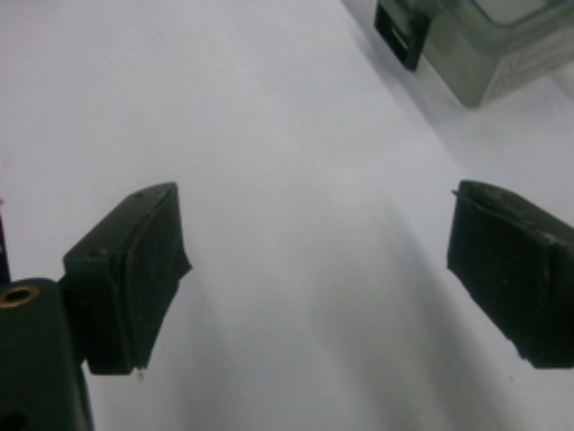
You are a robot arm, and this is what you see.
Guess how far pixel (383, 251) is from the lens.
133 millimeters
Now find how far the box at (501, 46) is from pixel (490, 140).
37 millimeters
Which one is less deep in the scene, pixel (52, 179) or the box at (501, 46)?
the box at (501, 46)
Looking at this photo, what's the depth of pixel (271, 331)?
131 millimeters
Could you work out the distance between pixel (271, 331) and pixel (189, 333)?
30 millimeters
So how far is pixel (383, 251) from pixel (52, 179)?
144 millimeters
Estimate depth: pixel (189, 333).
136 millimeters
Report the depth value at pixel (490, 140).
139 millimeters
